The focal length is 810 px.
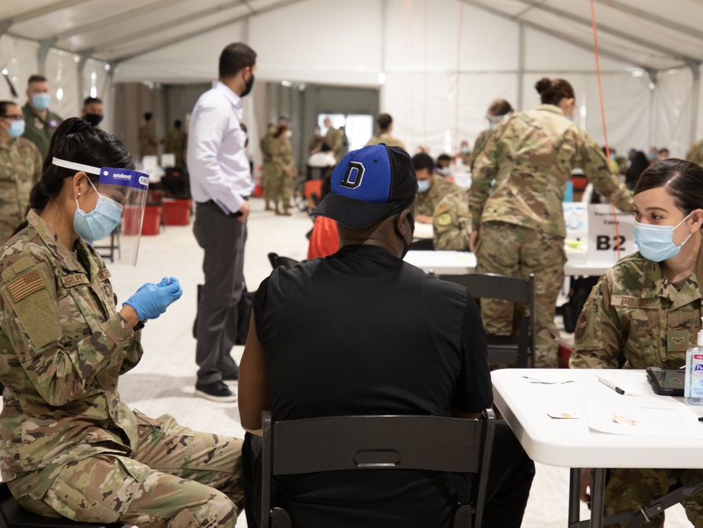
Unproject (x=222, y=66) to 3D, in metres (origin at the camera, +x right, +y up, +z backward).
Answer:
(-0.68, 1.03, -4.23)

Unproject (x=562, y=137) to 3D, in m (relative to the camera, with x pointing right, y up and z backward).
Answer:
(1.08, 0.65, -4.14)

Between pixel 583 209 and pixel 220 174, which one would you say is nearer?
pixel 220 174

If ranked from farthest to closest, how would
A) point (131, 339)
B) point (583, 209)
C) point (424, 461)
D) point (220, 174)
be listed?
point (583, 209) → point (220, 174) → point (131, 339) → point (424, 461)

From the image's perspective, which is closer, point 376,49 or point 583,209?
point 583,209

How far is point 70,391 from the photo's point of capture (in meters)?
1.78

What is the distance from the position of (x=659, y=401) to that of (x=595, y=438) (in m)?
0.37

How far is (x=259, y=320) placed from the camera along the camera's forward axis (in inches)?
66.7

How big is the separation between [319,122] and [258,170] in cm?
430

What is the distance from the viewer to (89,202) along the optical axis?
2.01 meters

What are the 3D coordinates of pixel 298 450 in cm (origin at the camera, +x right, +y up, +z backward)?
(-10, -36, -157)

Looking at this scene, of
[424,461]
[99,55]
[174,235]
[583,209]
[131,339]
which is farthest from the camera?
[99,55]

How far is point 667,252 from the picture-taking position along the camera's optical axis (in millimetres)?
2240

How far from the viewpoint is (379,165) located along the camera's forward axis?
5.70 ft

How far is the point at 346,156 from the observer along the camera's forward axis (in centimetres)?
182

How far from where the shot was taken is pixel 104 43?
1431cm

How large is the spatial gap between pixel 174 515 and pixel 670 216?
1.53 meters

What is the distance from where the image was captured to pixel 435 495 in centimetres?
166

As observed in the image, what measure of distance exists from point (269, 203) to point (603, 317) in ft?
44.4

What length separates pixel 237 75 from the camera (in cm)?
425

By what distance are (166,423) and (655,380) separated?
1307mm

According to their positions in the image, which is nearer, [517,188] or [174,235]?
[517,188]

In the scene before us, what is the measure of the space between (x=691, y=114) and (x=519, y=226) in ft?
41.7
